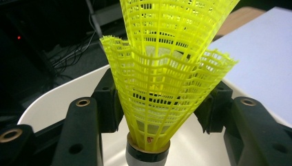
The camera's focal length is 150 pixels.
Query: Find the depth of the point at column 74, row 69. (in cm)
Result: 149 centimetres
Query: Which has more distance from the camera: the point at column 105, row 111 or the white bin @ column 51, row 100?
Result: the white bin @ column 51, row 100
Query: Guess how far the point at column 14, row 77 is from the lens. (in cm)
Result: 107 centimetres
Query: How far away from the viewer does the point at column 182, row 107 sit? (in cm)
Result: 7 centimetres
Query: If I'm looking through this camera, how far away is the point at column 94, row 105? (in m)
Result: 0.07 metres
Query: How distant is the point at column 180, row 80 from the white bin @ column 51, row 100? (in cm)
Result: 15 centimetres
